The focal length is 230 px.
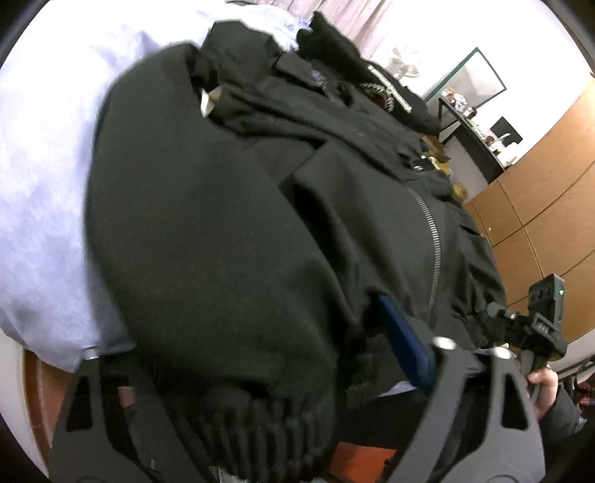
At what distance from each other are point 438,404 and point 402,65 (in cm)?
206.0

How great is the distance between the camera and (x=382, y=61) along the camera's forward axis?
1399 mm

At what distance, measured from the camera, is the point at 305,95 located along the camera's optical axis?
33.7 cm

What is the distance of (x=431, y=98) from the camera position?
5.046ft

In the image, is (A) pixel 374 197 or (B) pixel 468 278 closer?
(A) pixel 374 197

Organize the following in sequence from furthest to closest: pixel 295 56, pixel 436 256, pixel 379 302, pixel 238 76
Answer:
pixel 295 56, pixel 238 76, pixel 436 256, pixel 379 302

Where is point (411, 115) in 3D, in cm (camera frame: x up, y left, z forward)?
(38.0, -35.1, 55.3)

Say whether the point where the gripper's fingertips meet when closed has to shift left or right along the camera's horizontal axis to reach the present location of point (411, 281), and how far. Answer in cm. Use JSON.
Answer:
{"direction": "right", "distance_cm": 8.2}

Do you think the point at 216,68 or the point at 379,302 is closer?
the point at 379,302

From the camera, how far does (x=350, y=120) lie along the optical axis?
355 mm

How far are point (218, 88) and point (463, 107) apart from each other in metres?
2.299

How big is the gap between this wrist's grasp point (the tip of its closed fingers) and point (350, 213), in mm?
66

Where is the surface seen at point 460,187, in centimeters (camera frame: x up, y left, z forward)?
(50.4, -156.3, 170.3)

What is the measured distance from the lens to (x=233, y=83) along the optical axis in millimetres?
204

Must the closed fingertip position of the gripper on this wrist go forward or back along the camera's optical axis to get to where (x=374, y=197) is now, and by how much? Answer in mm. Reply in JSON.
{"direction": "forward", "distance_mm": 29}

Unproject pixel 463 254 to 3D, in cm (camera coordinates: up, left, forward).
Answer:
(-1.7, -21.0, 22.8)

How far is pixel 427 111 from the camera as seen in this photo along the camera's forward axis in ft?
1.927

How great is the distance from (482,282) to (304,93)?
0.417 metres

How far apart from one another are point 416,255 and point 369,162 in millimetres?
170

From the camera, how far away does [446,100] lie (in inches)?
55.36

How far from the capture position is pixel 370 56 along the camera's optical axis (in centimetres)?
131.5

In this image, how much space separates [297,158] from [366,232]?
91mm

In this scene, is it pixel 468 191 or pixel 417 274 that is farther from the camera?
pixel 468 191

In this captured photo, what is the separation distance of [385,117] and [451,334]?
49.7cm

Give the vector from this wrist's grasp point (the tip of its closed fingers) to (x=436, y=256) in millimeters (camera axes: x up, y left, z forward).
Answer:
(21, -126, 45)

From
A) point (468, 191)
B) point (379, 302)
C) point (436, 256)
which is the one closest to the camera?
point (379, 302)

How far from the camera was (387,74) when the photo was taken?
1.772 ft
